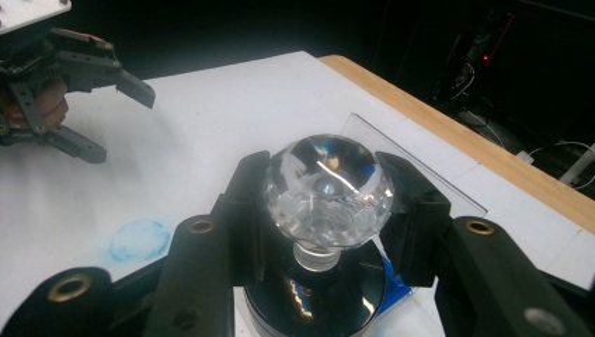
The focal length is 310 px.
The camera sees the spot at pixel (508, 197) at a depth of 0.4 m.
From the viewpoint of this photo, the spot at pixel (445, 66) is 1.6 m away.
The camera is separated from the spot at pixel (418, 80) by 1.5 m.
